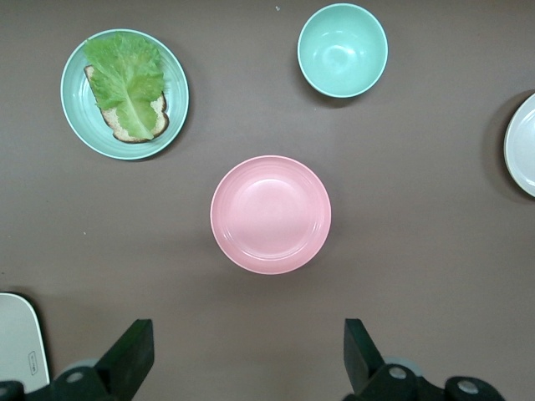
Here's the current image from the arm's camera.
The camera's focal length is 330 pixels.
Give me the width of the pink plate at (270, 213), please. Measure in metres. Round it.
Around 0.20 metres.
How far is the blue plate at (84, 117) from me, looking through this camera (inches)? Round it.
Around 21 inches.
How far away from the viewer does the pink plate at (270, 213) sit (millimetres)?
Around 554 millimetres.
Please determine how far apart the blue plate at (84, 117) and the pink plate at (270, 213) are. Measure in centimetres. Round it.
Around 34 centimetres.
